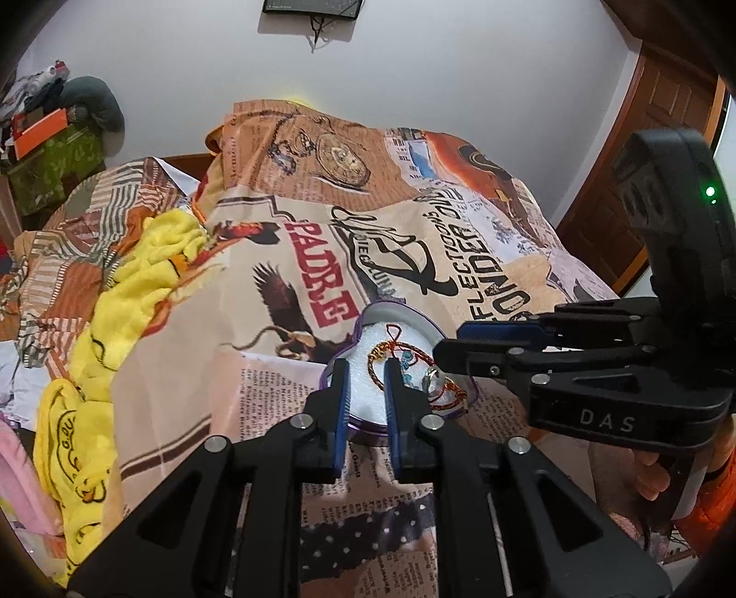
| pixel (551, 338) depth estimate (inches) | 5.0 |
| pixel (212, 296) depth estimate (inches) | 7.3 |
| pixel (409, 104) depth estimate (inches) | 45.5 |
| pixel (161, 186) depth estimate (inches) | 23.5 |
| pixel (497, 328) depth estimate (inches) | 5.8 |
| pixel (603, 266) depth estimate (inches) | 57.3 |
